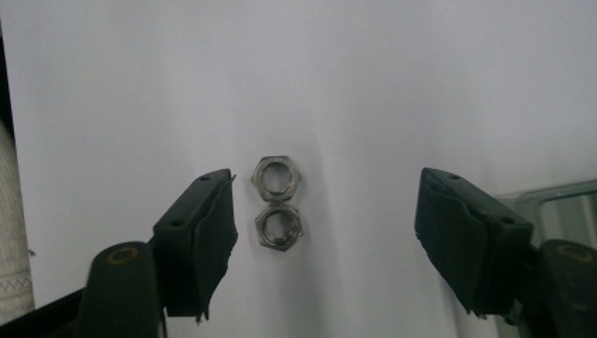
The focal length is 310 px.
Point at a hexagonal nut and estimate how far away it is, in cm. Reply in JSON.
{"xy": [272, 196], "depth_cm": 14.1}
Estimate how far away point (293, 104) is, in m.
0.15
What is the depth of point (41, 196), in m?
0.14
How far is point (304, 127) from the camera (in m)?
0.15
